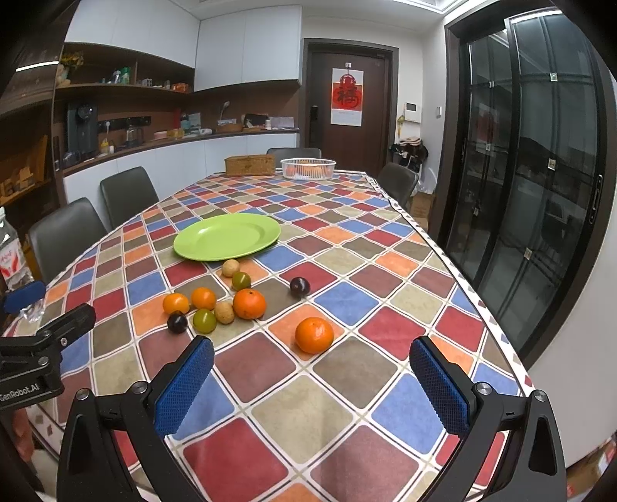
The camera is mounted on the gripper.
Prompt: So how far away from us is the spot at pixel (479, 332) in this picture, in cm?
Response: approx. 25.8 cm

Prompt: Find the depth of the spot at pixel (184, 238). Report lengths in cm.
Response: approx. 43.4 cm

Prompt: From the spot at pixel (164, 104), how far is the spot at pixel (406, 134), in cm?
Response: approx. 245.6 cm

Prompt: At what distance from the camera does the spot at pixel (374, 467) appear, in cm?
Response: approx. 13.4 cm

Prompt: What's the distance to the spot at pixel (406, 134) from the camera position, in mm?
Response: approx. 2045 mm

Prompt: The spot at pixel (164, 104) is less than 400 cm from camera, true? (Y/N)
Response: Y

